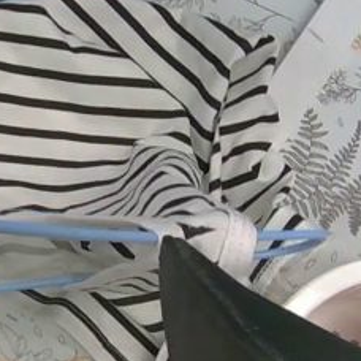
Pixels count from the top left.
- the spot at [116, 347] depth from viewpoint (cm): 39
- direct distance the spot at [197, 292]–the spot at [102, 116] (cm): 28
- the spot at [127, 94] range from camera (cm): 38
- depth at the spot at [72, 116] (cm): 37
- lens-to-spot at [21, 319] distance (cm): 38
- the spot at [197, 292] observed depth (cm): 11
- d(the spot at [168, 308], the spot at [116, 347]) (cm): 26
